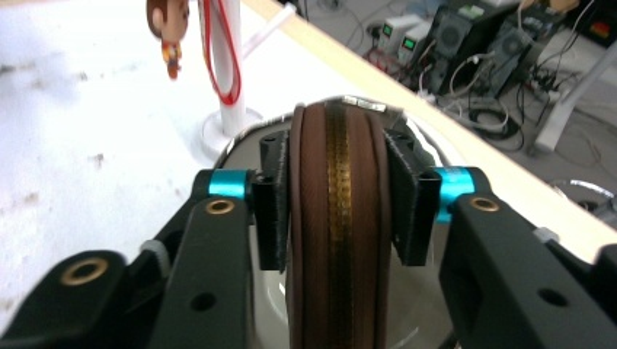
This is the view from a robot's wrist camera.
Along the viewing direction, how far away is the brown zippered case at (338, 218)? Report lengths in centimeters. About 8.8 centimeters
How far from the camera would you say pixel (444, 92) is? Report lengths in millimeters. About 1474 millimeters
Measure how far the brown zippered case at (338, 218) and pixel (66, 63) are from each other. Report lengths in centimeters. About 37.2 centimeters
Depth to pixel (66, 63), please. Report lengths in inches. About 12.8 inches
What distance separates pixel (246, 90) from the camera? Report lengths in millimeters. About 322 millimeters
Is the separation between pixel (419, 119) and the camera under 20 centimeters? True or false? False
